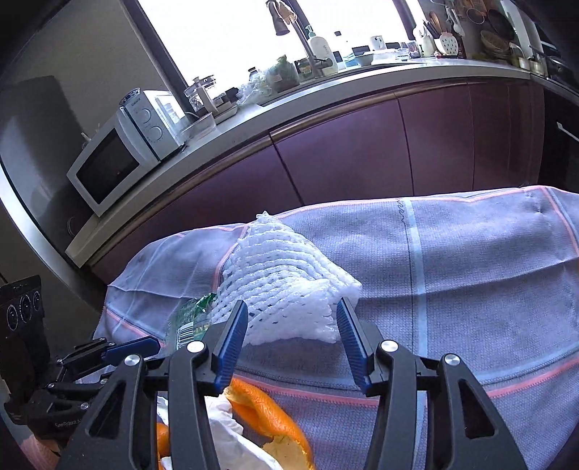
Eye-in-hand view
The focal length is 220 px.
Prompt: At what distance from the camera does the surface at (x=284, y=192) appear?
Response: Approx. 53.2 centimeters

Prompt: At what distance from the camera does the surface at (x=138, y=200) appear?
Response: Approx. 44.7 centimeters

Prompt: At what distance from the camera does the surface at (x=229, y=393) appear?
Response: Approx. 11.5 centimeters

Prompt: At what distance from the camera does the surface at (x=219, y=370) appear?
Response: Approx. 7.1 centimeters

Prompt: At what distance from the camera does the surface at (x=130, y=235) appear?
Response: Approx. 50.1 centimeters

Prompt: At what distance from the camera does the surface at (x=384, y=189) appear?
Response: Approx. 57.8 centimeters

